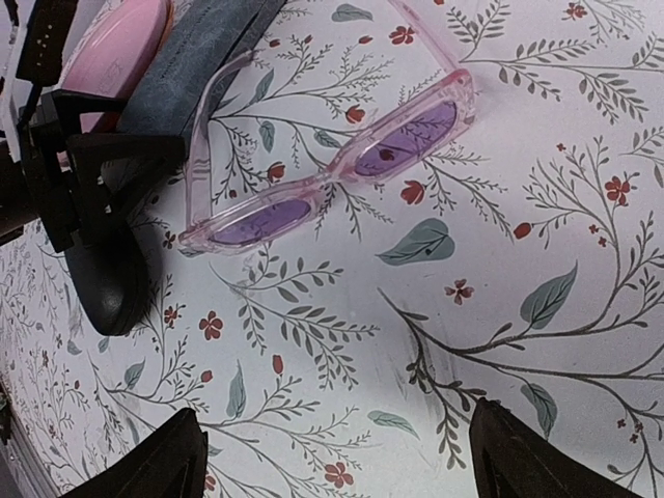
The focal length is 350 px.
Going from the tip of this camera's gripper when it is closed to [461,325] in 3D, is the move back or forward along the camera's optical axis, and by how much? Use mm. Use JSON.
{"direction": "forward", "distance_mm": 45}

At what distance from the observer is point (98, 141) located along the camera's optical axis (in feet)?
0.507

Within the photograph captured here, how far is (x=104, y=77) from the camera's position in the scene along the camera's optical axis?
0.294 metres

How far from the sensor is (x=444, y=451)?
5.07 inches

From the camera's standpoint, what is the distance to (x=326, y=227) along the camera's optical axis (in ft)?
0.564

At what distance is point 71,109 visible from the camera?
0.193 meters

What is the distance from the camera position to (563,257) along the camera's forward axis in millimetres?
126

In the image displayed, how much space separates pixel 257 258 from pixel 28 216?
15.0 centimetres

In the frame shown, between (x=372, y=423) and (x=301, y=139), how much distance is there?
0.149 meters

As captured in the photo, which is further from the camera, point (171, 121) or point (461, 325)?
point (171, 121)

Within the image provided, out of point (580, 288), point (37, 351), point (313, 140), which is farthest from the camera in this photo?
point (37, 351)

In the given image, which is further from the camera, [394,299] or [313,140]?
[313,140]

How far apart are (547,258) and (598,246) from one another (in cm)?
2.5

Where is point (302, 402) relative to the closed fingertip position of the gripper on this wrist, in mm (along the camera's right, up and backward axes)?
(-16, -22, -65)

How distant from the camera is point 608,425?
103 mm

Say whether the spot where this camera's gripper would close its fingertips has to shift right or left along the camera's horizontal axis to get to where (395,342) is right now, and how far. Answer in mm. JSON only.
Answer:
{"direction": "right", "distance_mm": 25}

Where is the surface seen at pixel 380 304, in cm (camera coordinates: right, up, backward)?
(2.0, -2.5, -15.4)

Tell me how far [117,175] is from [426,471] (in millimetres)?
274

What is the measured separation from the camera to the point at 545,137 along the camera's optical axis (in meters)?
0.138

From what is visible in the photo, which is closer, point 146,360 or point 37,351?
point 146,360

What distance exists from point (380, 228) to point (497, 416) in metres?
0.099

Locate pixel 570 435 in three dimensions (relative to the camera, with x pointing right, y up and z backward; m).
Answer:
(0.097, -0.078, -0.109)

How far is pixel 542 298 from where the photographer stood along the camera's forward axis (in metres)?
0.127

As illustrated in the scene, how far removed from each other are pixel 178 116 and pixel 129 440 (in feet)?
0.752

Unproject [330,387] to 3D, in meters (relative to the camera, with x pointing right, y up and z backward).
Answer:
(-0.002, -0.065, -0.154)

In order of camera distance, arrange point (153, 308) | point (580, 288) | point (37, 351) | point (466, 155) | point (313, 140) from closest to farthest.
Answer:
1. point (580, 288)
2. point (466, 155)
3. point (313, 140)
4. point (153, 308)
5. point (37, 351)

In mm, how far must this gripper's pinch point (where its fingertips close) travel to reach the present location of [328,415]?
64
